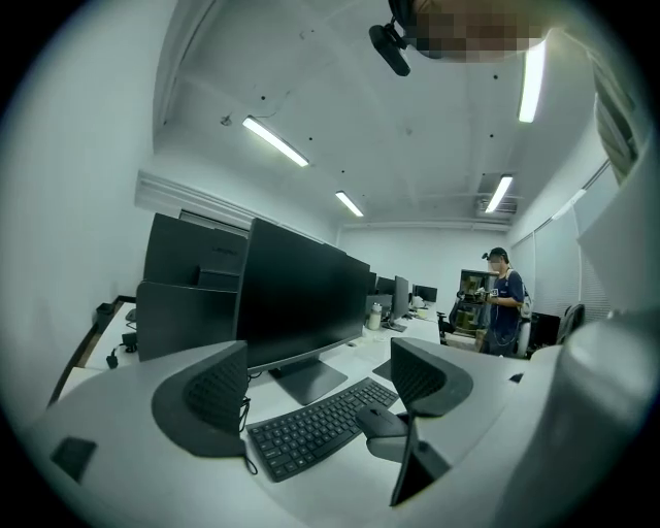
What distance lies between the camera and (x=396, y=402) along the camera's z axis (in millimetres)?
352

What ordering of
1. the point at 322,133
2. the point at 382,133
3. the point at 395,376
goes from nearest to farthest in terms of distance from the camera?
1. the point at 395,376
2. the point at 382,133
3. the point at 322,133

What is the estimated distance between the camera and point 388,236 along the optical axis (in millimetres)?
4527

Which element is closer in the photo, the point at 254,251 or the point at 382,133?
the point at 254,251

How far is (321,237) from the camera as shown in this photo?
480.8 cm

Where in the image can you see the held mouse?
(378,419)

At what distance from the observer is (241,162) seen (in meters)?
2.664

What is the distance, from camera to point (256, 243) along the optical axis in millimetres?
285

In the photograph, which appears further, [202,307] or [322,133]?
[322,133]

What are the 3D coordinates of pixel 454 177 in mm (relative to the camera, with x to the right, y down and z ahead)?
(2629, -1813, 2479)

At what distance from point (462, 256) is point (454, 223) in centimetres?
88.5

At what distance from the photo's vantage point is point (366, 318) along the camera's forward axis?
1.207 m

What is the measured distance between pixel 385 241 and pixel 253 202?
3728 millimetres

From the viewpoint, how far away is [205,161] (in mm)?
2133

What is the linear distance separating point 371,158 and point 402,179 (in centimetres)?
94.3

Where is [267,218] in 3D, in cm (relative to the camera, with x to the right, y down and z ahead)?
(-131.9, -100.8, 318.2)

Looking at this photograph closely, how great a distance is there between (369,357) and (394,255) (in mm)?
4144

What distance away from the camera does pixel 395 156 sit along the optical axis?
2.459m
